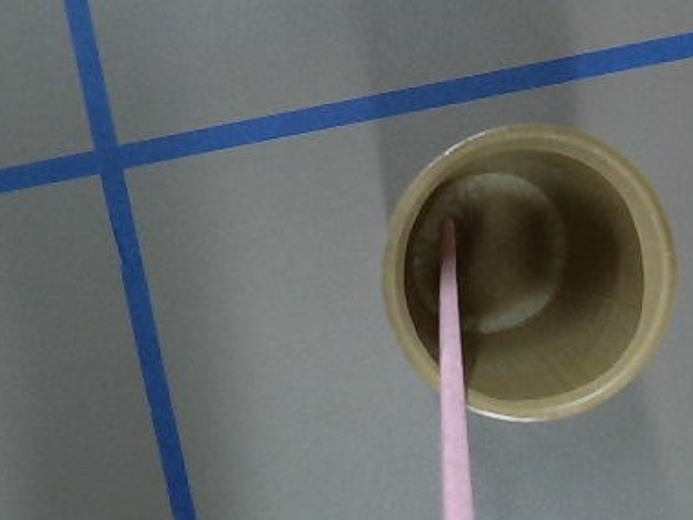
point column 354, row 157 camera range: 35.5 centimeters
point column 265, row 223 distance from point column 217, row 418: 8.7 centimeters
point column 19, row 41 depth estimate: 36.3 centimeters
point column 374, row 462 camera distance: 36.3 centimeters
point column 217, row 418 depth from viewpoint: 36.7 centimeters
point column 611, row 489 depth value: 35.5 centimeters
point column 265, row 223 depth from viewpoint: 36.0 centimeters
sensor-to-point column 358, row 400 distance: 36.1 centimeters
